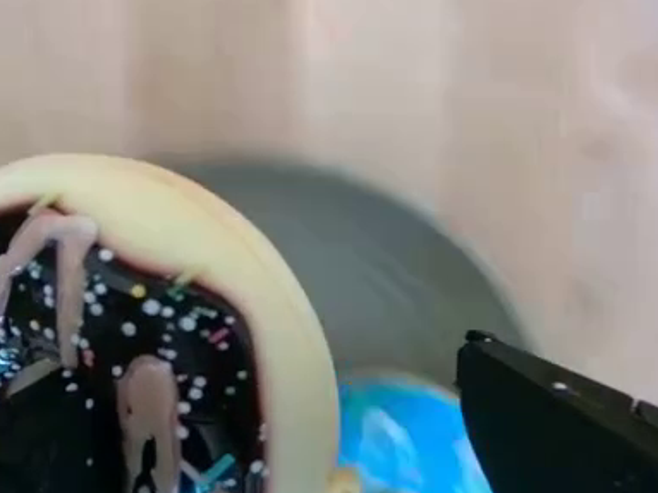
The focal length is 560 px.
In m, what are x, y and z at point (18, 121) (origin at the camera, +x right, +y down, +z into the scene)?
(-0.088, -0.036, 0.146)

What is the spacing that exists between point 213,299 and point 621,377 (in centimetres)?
18.3

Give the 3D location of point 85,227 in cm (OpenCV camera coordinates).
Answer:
(-3.7, -0.3, 8.0)

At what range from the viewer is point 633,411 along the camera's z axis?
7.8 cm

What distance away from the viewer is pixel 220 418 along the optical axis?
80mm

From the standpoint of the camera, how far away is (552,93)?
0.191 meters

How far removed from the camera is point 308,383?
0.090 m

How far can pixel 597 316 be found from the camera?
20.7 centimetres

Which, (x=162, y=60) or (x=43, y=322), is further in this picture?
(x=162, y=60)

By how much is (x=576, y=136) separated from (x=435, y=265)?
0.205 ft

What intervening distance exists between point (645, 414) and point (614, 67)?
0.151 meters

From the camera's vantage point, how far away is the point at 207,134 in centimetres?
16.2

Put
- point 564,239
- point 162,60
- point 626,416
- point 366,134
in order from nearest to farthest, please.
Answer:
point 626,416, point 162,60, point 366,134, point 564,239

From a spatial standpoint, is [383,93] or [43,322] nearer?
[43,322]

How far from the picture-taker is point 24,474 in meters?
0.056

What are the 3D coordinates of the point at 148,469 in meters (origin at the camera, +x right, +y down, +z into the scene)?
(-0.027, 0.034, 0.080)

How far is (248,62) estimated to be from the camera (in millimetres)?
162

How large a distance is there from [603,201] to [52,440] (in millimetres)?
190

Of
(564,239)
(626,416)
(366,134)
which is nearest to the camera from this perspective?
(626,416)

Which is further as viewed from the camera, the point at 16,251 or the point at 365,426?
the point at 365,426

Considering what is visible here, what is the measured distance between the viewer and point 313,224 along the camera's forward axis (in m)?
0.173

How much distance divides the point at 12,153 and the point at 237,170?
0.065 m
